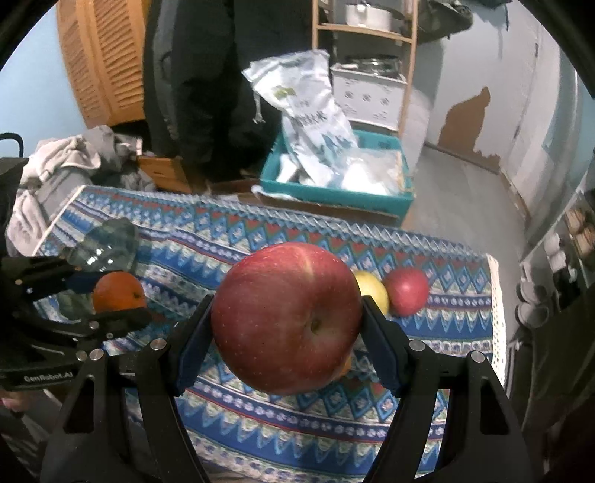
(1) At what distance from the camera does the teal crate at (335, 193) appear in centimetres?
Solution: 47.5 centimetres
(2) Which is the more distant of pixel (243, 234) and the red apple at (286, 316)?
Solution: pixel (243, 234)
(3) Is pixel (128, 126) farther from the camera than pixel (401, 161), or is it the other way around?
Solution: pixel (128, 126)
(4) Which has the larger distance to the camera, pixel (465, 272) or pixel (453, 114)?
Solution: pixel (453, 114)
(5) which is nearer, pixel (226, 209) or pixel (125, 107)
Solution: pixel (226, 209)
